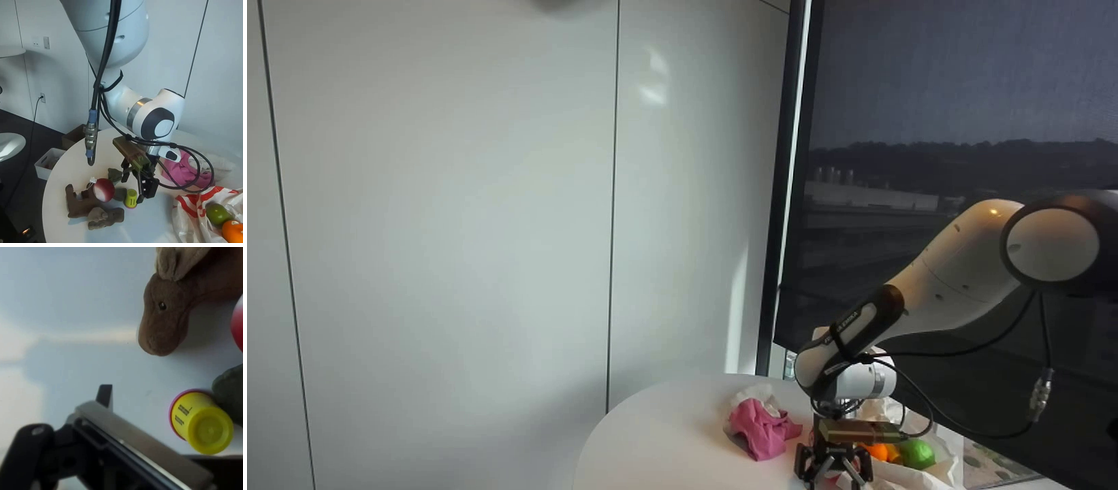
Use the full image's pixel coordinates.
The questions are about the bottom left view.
(1) From this photo, how wide is the yellow tub near (202, 422), in cm?
Solution: 3.8 cm
(2) how long the yellow tub near (202, 422) in real life
In cm, please.
Solution: 6.6 cm
(3) For this image, determine the depth of the yellow tub near (202, 422). In cm, please.
Solution: 21.8 cm
